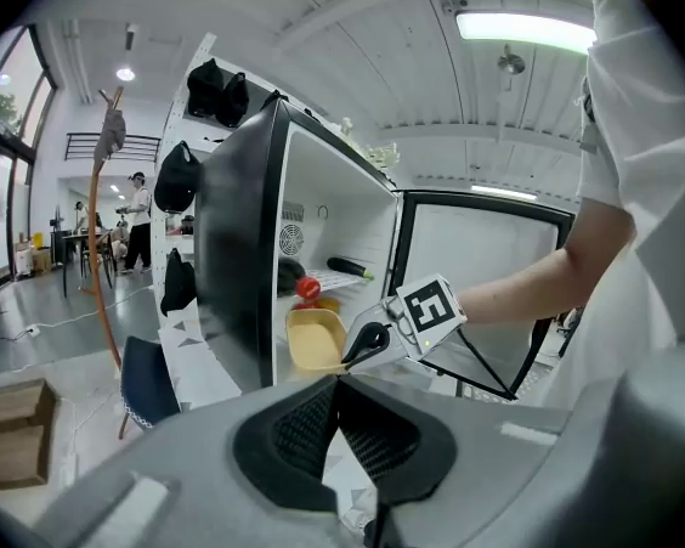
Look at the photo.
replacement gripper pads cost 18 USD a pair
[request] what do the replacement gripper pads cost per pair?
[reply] They cost 18 USD a pair.
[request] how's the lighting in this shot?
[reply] bright, indoor lights plus daylight
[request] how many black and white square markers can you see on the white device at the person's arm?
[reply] one
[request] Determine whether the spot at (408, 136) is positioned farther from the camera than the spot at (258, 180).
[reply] Yes
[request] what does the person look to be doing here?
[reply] They seem to be moving a container into or out of the fridge with a hand-held gripper.
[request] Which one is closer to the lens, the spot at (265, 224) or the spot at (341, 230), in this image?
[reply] The spot at (265, 224)
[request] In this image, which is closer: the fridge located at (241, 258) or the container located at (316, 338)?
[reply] The fridge
